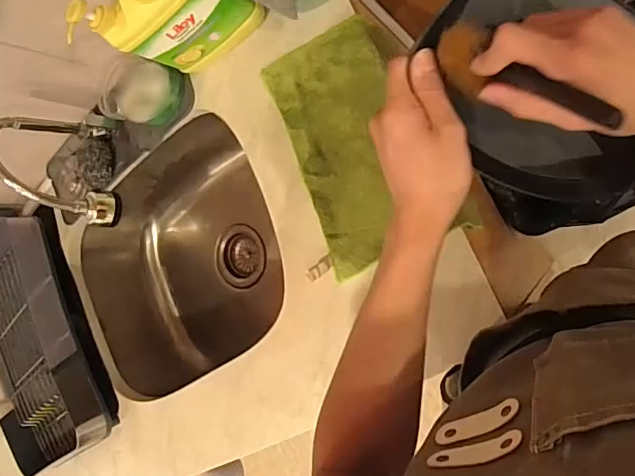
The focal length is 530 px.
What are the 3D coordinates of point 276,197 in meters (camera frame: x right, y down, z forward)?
(-0.054, -0.052, 0.685)

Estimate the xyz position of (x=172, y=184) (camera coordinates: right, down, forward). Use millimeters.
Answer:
(-283, -101, 990)

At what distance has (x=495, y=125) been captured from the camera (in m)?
0.404

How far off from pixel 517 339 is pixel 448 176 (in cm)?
16.1

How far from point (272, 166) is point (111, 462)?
636mm

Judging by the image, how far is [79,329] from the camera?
88.4 cm

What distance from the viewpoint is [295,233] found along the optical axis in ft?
2.201

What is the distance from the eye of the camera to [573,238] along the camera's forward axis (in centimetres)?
132.9

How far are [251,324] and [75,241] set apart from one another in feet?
1.254

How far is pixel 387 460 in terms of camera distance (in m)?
0.386

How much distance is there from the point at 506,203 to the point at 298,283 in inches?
17.28

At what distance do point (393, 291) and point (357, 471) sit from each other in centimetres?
14.6

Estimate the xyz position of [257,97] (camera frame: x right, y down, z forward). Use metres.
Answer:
(-0.088, -0.187, 0.701)

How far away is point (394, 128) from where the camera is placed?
37.4 centimetres

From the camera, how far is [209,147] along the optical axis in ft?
2.990

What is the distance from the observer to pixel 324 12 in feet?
2.119

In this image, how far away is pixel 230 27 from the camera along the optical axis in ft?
2.151

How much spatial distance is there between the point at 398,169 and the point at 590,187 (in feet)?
0.609
